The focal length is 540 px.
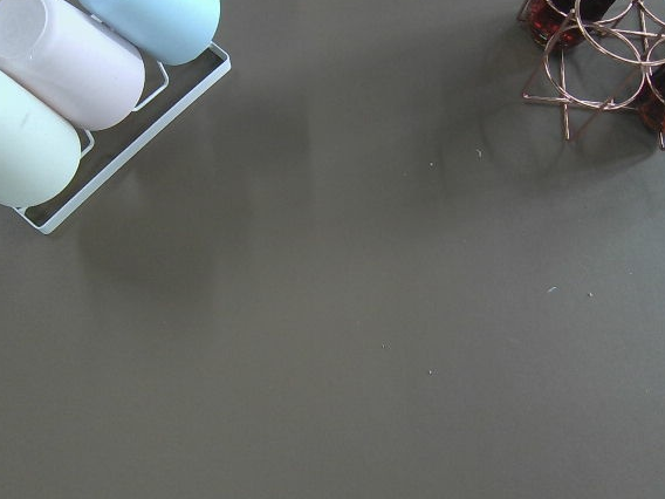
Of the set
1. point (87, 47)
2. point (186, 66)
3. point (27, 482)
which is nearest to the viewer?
point (87, 47)

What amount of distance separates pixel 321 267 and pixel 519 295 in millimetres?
167

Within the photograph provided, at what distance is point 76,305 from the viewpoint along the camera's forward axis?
0.439 m

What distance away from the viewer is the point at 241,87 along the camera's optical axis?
19.97 inches

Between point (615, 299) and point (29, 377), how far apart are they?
47.9 centimetres

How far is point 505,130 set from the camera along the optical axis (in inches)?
19.90

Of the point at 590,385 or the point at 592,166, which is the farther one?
the point at 592,166

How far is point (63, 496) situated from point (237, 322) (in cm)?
17.7

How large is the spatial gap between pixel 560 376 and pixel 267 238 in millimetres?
264

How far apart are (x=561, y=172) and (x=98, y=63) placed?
0.390 metres

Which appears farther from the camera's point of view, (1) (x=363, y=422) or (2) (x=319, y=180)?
(2) (x=319, y=180)

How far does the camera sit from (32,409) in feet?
1.357

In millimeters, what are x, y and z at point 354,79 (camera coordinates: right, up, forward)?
(20, 161, 515)

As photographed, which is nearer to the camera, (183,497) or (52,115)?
(52,115)

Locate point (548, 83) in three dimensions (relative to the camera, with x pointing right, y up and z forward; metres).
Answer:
(0.206, 0.158, 0.523)

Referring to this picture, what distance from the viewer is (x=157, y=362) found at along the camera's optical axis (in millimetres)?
428

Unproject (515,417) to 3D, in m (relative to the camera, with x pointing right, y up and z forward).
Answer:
(0.143, -0.131, 0.428)

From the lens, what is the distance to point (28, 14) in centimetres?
33.2

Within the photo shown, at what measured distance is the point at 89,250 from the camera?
454 millimetres

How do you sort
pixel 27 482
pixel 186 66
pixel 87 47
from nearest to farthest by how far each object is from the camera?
pixel 87 47
pixel 27 482
pixel 186 66

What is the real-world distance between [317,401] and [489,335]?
15.0 centimetres

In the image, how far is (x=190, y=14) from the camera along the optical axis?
1.284 feet

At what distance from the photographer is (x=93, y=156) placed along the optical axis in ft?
1.569
